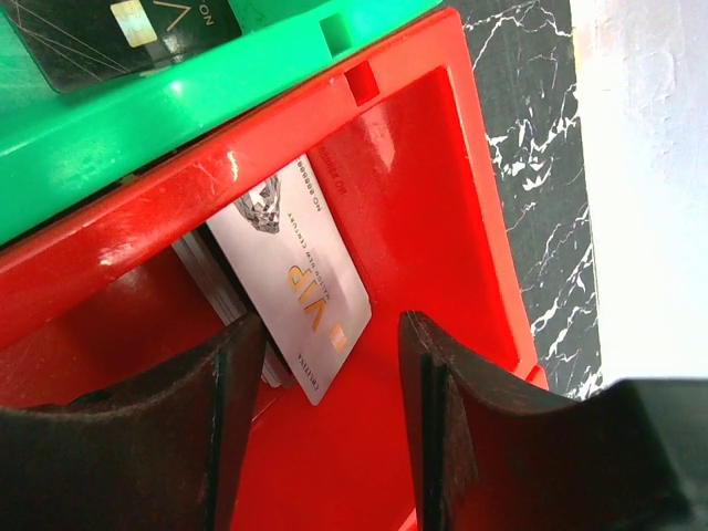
Placing cropped thumbnails of the white credit card @ x=279, y=238 and the black VIP card @ x=84, y=43 side by side in their original left-to-right order, which would be at the left end, the white credit card @ x=279, y=238 or the black VIP card @ x=84, y=43?
The black VIP card
Shifting my gaze from the white credit card @ x=279, y=238 to the black VIP card @ x=84, y=43 in this shot, do my eyes move left or right?
Left
